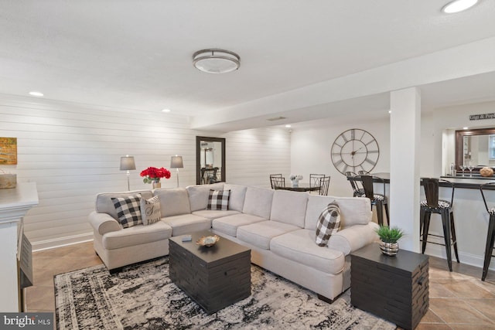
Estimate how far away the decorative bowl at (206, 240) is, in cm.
278.1
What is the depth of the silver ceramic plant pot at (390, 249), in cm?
240.8
